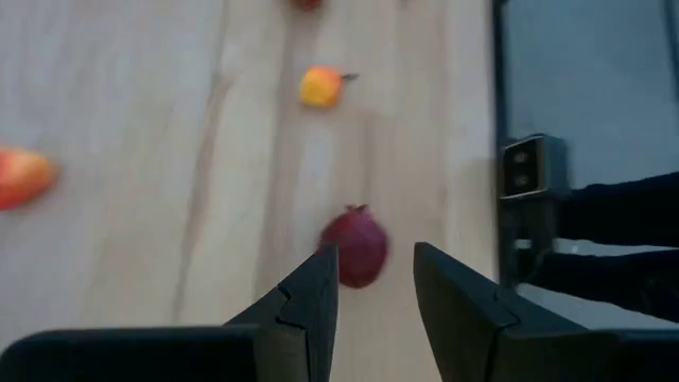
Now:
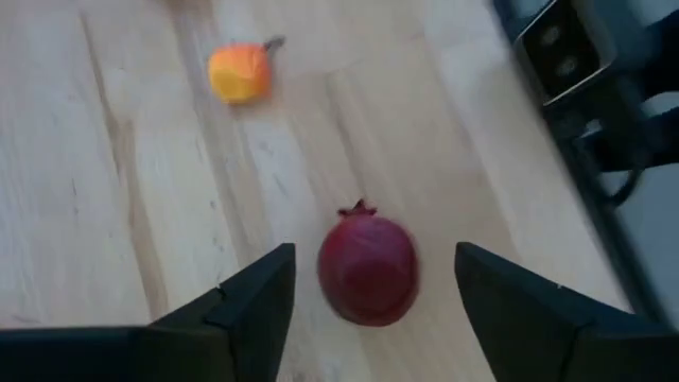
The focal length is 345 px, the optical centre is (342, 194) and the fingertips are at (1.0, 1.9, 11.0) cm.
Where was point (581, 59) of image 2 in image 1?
[530, 180]
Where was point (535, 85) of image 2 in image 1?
[500, 183]
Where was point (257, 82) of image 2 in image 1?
[331, 98]
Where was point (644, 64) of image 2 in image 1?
[564, 199]
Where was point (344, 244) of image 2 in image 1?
[348, 226]
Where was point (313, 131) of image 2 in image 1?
[349, 146]
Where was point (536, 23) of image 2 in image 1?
[516, 146]
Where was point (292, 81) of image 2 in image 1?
[350, 107]
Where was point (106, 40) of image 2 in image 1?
[235, 23]
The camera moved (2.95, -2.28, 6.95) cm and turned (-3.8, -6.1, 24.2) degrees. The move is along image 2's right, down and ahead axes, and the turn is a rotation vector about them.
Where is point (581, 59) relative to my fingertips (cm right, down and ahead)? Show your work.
Same point in image 1: (530, 180)
Lens distortion: small
With the camera's turn undone = (530, 180) rotated by (3.8, 6.1, -24.2) degrees = (553, 66)
Disparity in x = 553 - 581 = -28 px
Pixels from centre = 553 - 342 = 211 px
Depth = (focal length * move right - pixels from centre * move ahead) / disparity = (345 * 2.95 - 211 * 6.95) / (-28) = (1017.75 - 1466.45) / (-28) = -448.7 / (-28) = 16.0 cm
Right of the camera ~ 11.3 cm
Down from the camera ~ -6.4 cm
Offset = (right, down, depth) - fingertips = (11.3, -6.4, 16.0) - (1.0, 1.9, 11.0) = (10.3, -8.3, 5.0) cm
Is that point where the fingertips would close? no
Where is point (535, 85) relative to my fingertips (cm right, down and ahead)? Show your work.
Same point in image 1: (500, 183)
Lens distortion: small
With the camera's turn undone = (500, 183) rotated by (3.8, 6.1, -24.2) degrees = (523, 83)
Disparity in x = 523 - 535 = -12 px
Pixels from centre = 523 - 342 = 181 px
Depth = (focal length * move right - pixels from centre * move ahead) / disparity = (345 * 2.95 - 181 * 6.95) / (-12) = (1017.75 - 1257.95) / (-12) = -240.2 / (-12) = 20.0 cm
Right of the camera = (x - centre x) * depth / focal length = (535 - 342) * 20.0 / 345 = 11.2 cm
Down from the camera = (y - centre y) * depth / focal length = (85 - 194) * 20.0 / 345 = -6.3 cm
Offset = (right, down, depth) - fingertips = (11.2, -6.3, 20.0) - (1.0, 1.9, 11.0) = (10.2, -8.2, 9.0) cm
Is that point where the fingertips would close? no
